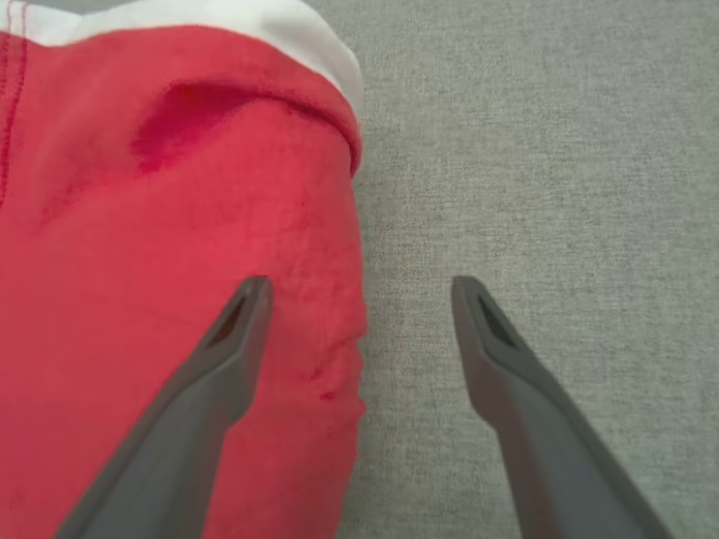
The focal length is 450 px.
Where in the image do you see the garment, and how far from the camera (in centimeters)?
(125, 271), 11.5 centimeters

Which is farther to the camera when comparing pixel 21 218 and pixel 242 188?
pixel 21 218

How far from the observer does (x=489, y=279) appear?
0.153 m

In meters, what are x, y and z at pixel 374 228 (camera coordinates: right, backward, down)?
(0.005, -0.165, -0.015)

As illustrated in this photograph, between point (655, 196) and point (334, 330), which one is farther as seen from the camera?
point (655, 196)

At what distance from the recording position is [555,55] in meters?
0.186

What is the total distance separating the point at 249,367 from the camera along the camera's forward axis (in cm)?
8.6

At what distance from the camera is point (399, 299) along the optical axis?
154mm

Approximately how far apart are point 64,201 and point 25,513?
0.085m

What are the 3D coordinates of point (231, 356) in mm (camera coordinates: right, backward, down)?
(-23, -80, 15)

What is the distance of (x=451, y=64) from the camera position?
0.630 feet

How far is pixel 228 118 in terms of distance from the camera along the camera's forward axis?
111 mm

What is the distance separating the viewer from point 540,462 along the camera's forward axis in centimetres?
6.8

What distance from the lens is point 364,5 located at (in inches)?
8.60

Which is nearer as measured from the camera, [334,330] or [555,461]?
[555,461]

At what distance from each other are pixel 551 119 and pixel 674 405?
10.6cm

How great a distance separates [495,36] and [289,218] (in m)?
0.146

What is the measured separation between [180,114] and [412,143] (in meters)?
0.095
